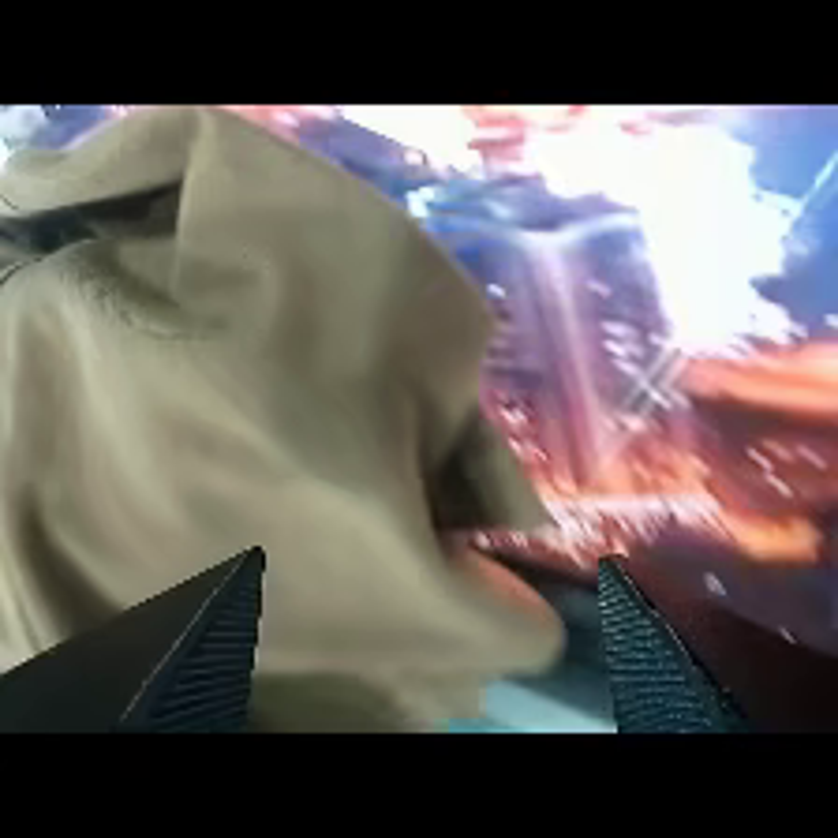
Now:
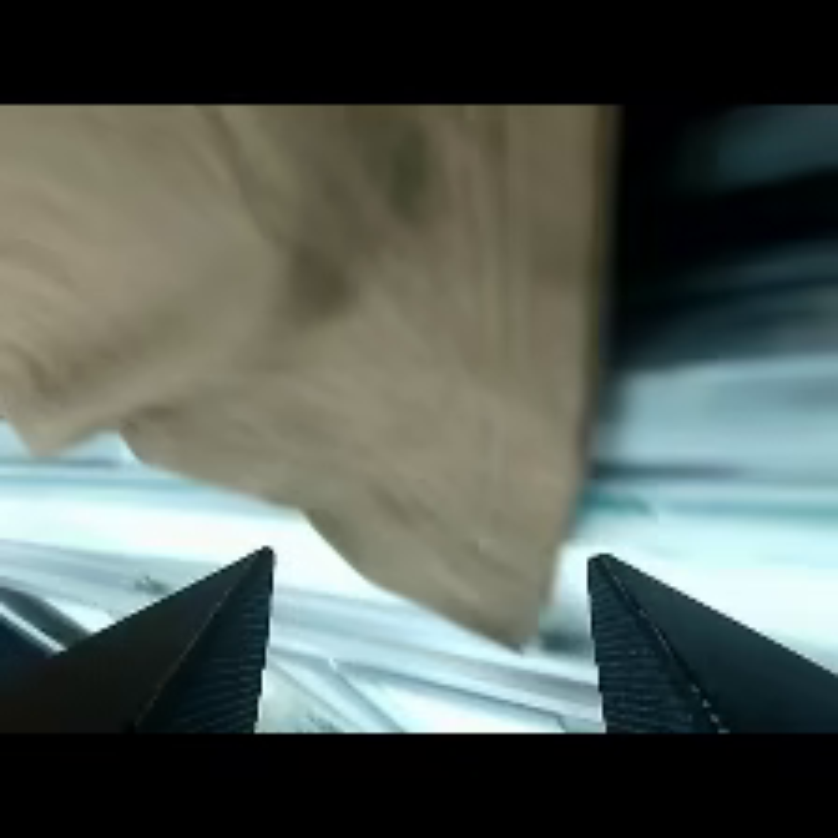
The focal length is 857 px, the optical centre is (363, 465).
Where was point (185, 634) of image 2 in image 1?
on the gripper
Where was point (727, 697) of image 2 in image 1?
on the gripper
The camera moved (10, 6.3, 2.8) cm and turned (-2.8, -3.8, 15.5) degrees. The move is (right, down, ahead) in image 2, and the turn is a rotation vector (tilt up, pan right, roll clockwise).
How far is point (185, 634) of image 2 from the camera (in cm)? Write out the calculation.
Same point in image 1: it moves with the camera, so can't triangulate
Estimated depth ≈ 13.5 cm
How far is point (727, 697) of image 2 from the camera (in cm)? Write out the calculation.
Same point in image 1: it moves with the camera, so can't triangulate
Estimated depth ≈ 12.1 cm
